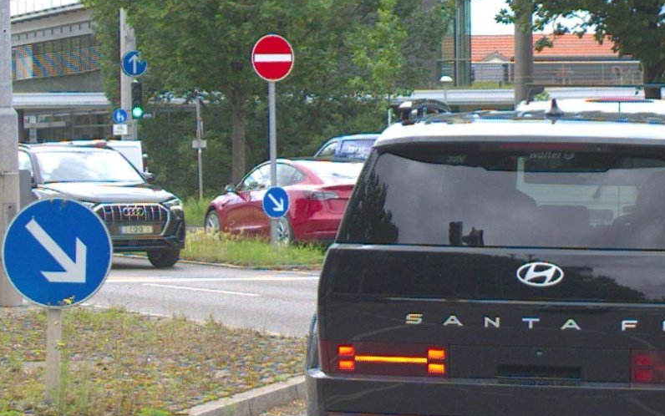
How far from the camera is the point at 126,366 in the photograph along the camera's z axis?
19266 millimetres

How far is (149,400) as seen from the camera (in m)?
16.9

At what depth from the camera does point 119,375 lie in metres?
18.7

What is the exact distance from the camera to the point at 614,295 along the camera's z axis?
383 inches

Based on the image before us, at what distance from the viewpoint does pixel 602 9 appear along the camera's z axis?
4788 centimetres

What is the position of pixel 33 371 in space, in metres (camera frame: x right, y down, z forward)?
(-1.96, 1.07, 18.77)

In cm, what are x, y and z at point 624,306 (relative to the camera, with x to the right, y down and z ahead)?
(99, 33, 975)

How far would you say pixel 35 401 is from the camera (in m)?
16.4

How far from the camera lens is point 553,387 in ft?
32.3

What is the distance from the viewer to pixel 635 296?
9.82 meters

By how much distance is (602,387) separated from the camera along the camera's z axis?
977 centimetres
